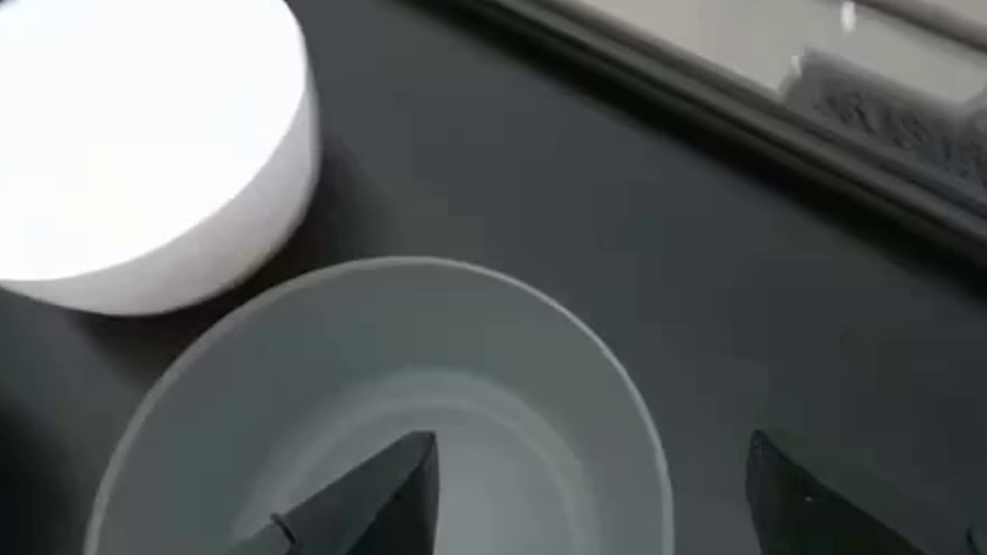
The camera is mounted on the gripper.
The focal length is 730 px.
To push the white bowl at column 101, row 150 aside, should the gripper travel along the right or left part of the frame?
left

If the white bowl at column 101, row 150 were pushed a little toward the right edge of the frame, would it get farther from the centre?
no

